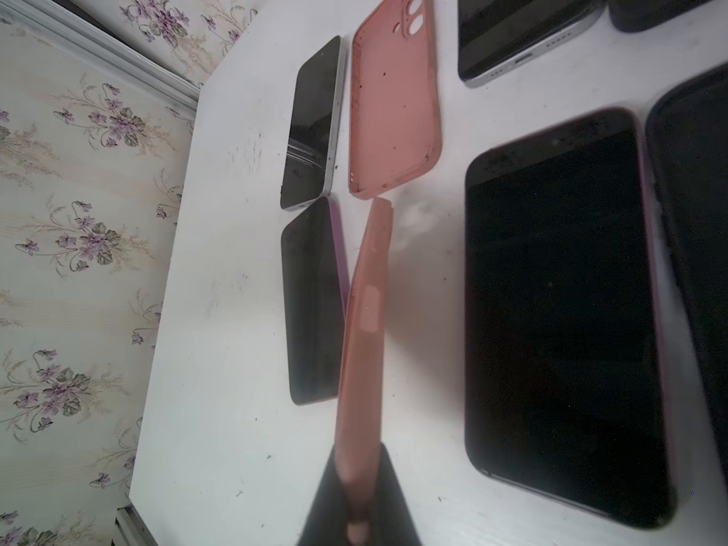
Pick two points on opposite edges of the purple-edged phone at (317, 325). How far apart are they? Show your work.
Actual span ≈ 14.5 cm
Edges: (310, 205), (322, 399)
Apparent span = √((322 − 310)² + (399 − 205)²) = 194 px
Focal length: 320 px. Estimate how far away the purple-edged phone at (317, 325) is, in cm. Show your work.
Distance from the camera = focal length × actual span ÷ apparent span = 320 × 14.5 ÷ 194 = 23.9 cm
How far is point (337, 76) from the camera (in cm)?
28.1
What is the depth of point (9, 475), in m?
0.449
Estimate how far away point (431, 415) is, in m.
0.170
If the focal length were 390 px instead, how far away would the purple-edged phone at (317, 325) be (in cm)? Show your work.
Distance from the camera = focal length × actual span ÷ apparent span = 390 × 14.5 ÷ 194 = 29.1 cm
